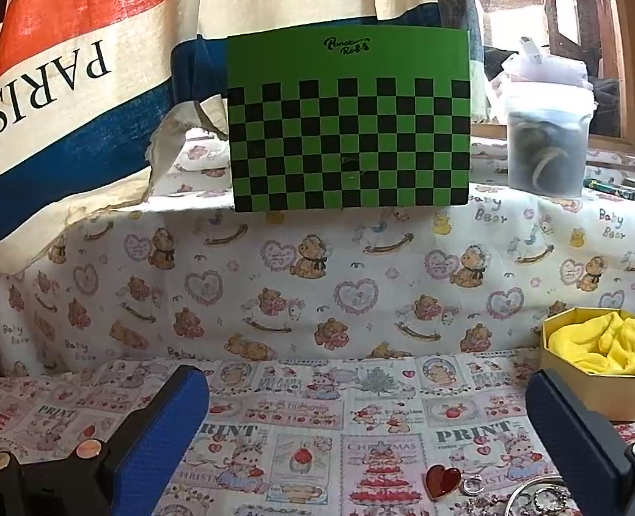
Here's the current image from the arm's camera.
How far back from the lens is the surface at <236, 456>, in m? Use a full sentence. The camera sees the surface at <236, 456> at a depth of 0.214 m.
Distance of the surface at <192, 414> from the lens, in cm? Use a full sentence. From the lens, the surface at <192, 414> is about 9.6 cm away.
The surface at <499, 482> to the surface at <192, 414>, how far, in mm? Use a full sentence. The straight-line distance between the surface at <499, 482> and the surface at <192, 414> is 184 mm.
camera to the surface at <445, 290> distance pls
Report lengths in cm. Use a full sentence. Relative to the camera, the surface at <445, 290> sits at a depth of 30.0 cm.
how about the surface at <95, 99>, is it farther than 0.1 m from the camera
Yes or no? Yes
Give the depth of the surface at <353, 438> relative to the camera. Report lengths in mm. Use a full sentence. The z-distance from the camera to the surface at <353, 438> is 229 mm.
